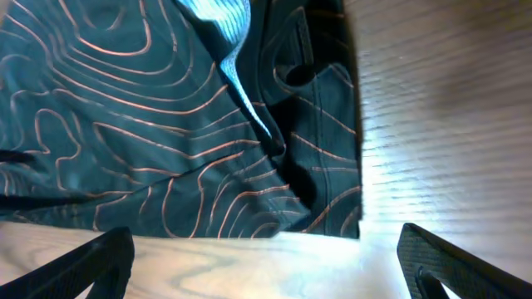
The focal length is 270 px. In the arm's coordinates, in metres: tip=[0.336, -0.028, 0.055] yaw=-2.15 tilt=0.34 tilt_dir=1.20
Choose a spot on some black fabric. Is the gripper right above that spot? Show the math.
Black fabric: at (139, 152)
Going straight down, the gripper lands at: (300, 164)
Offset right in the image ~ -0.111 m
Offset up in the image ~ -0.014 m (measured parallel to the ground, though from here the point appears above the landing spot)
Image right, in the arm's axes = (cos(yaw), sin(yaw)) = (cos(-2.15), sin(-2.15)) = (-0.547, -0.837)
Image up, in the arm's axes = (-sin(yaw), cos(yaw)) = (0.837, -0.547)
Move = offset right * image right + offset up * image up = -0.111 * (-0.547, -0.837) + (-0.014) * (0.837, -0.547) = (0.049, 0.101) m
New position = tip + move = (0.336, -0.028) + (0.049, 0.101) = (0.385, 0.073) m
Length of the move = sqrt(0.049**2 + 0.101**2) = 0.112 m
Lined up (within 0.02 m)? 0.112 >= 0.02, so no
